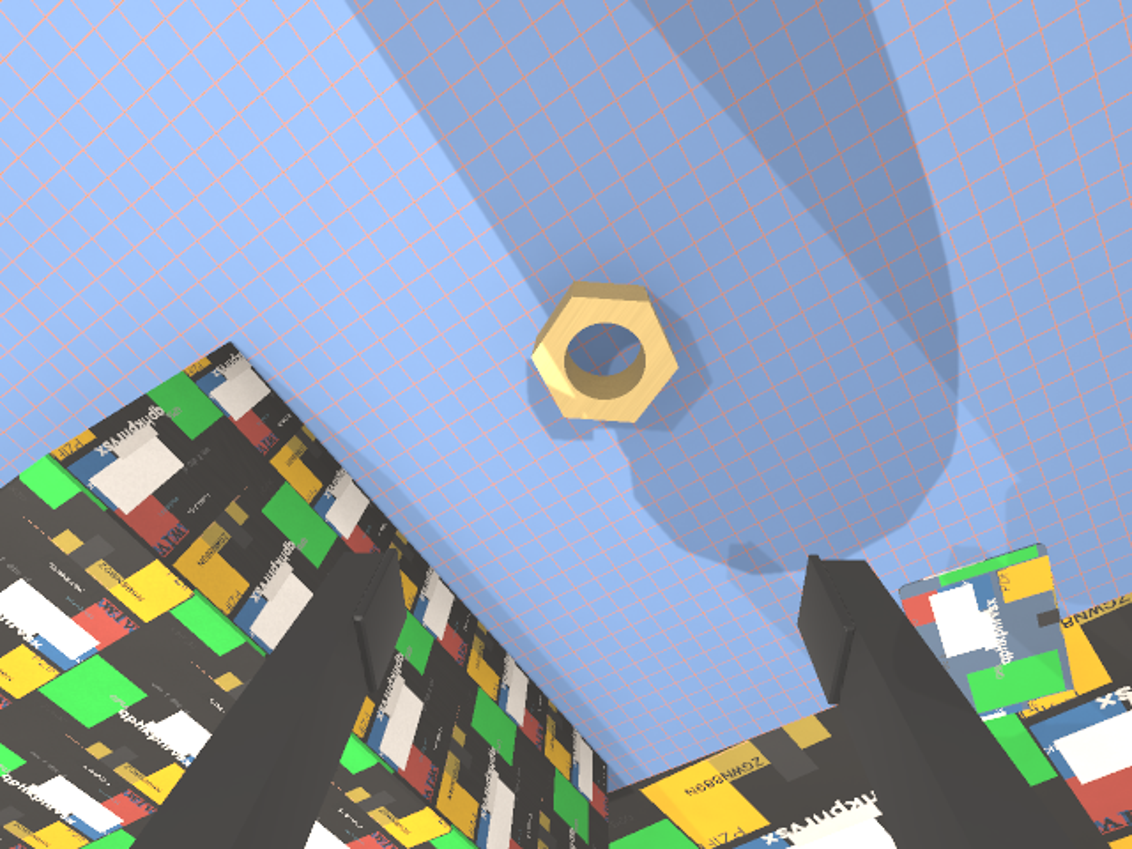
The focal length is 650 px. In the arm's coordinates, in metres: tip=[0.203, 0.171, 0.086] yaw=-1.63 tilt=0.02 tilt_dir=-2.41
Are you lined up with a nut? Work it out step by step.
Nut: at (605, 390)
Where the gripper would land: (595, 342)
Gap right in the picture ~ 0.003 m
Gap up in the picture ~ -0.012 m
Picture right, in the arm's axes = (cos(yaw), sin(yaw)) = (cos(-1.63), sin(-1.63)) = (-0.059, -0.998)
Picture up, in the arm's axes = (-sin(yaw), cos(yaw)) = (0.998, -0.059)
Move = gap right * picture right + gap up * picture up = 0.003 * (-0.059, -0.998) + (-0.012) * (0.998, -0.059) = (-0.012, -0.002) m
Goal = tip + move = (0.203, 0.171) + (-0.012, -0.002) = (0.191, 0.169) m
Distance to move = sqrt((-0.012)**2 + (-0.002)**2) = 0.012 m
Lined up (within 0.02 m)? 0.012 < 0.02, so yes
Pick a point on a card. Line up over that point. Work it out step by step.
Card: at (996, 630)
Where the gripper would land: (595, 342)
Gap right in the picture ~ 0.160 m
Gap up in the picture ~ -0.120 m
Picture right, in the arm's axes = (cos(yaw), sin(yaw)) = (cos(-1.63), sin(-1.63)) = (-0.059, -0.998)
Picture up, in the arm's axes = (-sin(yaw), cos(yaw)) = (0.998, -0.059)
Move = gap right * picture right + gap up * picture up = 0.160 * (-0.059, -0.998) + (-0.120) * (0.998, -0.059) = (-0.129, -0.153) m
Goal = tip + move = (0.203, 0.171) + (-0.129, -0.153) = (0.074, 0.018) m
Distance to move = sqrt((-0.129)**2 + (-0.153)**2) = 0.200 m
Lined up to begin with (within 0.02 m)? 0.200 >= 0.02, so no
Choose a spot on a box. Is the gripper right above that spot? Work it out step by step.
Box: at (197, 600)
Where the gripper would land: (595, 342)
Gap right in the picture ~ -0.098 m
Gap up in the picture ~ -0.038 m
Picture right, in the arm's axes = (cos(yaw), sin(yaw)) = (cos(-1.63), sin(-1.63)) = (-0.059, -0.998)
Picture up, in the arm's axes = (-sin(yaw), cos(yaw)) = (0.998, -0.059)
Move = gap right * picture right + gap up * picture up = -0.098 * (-0.059, -0.998) + (-0.038) * (0.998, -0.059) = (-0.032, 0.100) m
Goal = tip + move = (0.203, 0.171) + (-0.032, 0.100) = (0.171, 0.271) m
Distance to move = sqrt((-0.032)**2 + 0.100**2) = 0.105 m
Lined up (within 0.02 m)? 0.105 >= 0.02, so no
